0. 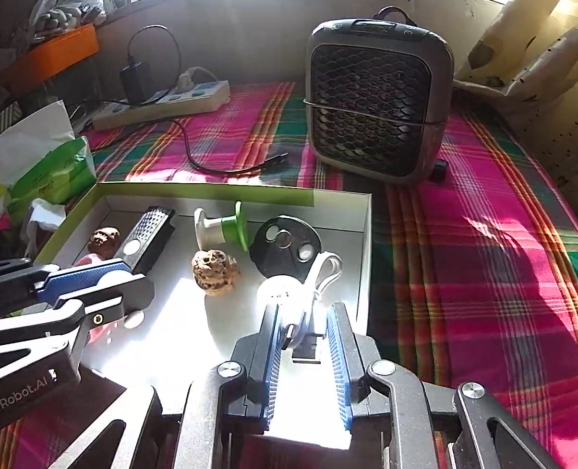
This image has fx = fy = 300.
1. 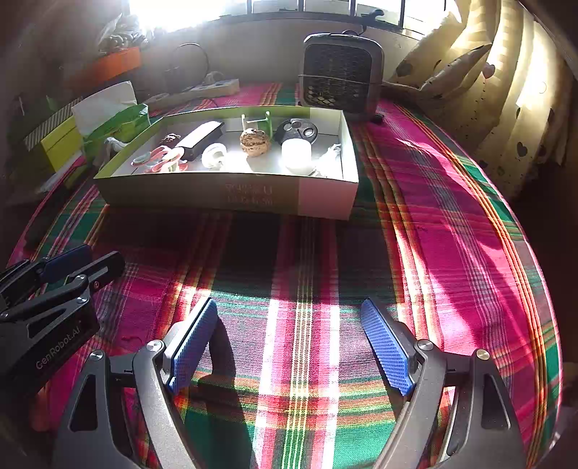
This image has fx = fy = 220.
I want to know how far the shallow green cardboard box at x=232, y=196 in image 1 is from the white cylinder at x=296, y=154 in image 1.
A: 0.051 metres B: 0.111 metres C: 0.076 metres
C
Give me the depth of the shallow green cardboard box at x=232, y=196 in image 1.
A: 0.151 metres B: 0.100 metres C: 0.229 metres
A
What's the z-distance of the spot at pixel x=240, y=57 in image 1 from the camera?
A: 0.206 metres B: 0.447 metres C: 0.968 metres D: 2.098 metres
B
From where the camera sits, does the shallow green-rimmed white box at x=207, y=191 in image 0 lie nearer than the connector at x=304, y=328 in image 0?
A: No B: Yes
A
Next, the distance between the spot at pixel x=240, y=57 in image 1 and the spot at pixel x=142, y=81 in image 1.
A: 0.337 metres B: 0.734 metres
A
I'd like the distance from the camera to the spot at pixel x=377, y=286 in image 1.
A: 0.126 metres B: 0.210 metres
A
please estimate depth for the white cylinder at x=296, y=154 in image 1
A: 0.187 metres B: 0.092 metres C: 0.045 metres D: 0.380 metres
A
